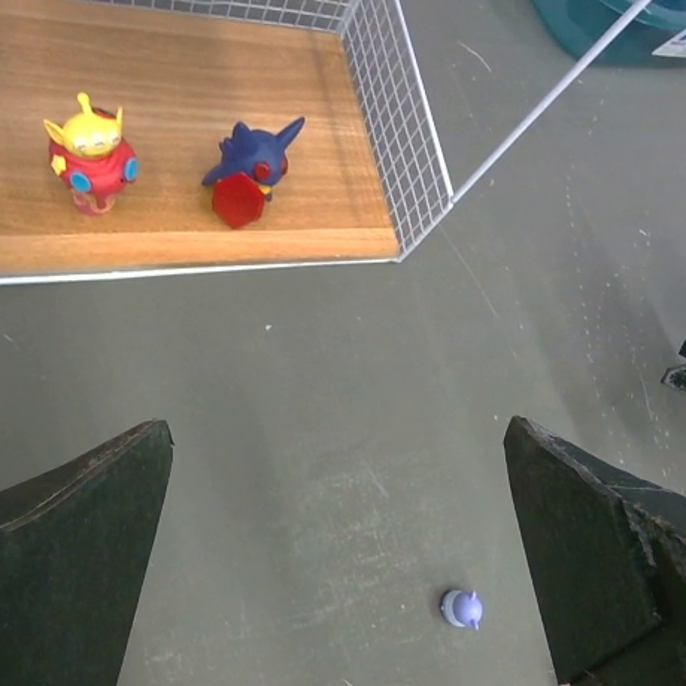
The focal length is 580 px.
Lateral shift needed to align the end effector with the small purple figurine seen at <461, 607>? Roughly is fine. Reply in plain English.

The lateral offset of the small purple figurine seen at <461, 607> from the gripper fingertips is 7 centimetres to the right.

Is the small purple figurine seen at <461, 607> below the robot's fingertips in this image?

Yes.

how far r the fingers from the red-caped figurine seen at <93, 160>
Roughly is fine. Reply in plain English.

From the fingertips, the distance to the red-caped figurine seen at <93, 160> comes to 22 centimetres.

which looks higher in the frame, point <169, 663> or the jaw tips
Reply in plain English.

The jaw tips are higher in the frame.

